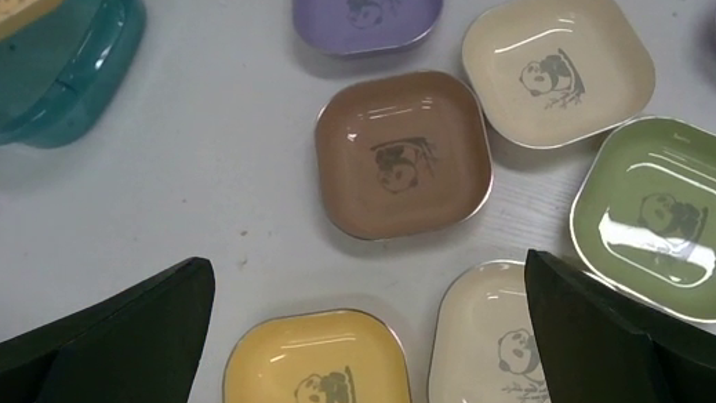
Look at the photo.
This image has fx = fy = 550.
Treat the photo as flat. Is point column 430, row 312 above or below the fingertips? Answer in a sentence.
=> Point column 430, row 312 appears below the fingertips in the photo.
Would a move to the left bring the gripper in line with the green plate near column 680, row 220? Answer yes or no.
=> No.
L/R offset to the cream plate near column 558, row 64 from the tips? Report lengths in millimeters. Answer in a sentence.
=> The lateral shift required before the jaws line up with the cream plate near column 558, row 64 is 161mm to the right.
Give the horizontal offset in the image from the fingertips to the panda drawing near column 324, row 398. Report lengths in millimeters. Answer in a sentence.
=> The TCP must translate sideways to align with the panda drawing near column 324, row 398, by 43mm to the left.
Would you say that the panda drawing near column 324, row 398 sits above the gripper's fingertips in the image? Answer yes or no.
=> No.
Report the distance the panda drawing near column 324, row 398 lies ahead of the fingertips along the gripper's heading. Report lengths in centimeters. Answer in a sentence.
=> The approach-axis offset between the TCP and the panda drawing near column 324, row 398 is 7.0cm.
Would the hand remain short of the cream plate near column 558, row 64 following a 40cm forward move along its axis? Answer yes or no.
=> No.
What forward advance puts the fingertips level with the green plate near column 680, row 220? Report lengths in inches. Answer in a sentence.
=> Measured along the approach axis, the fingertips are short of the green plate near column 680, row 220 by 7.1in.
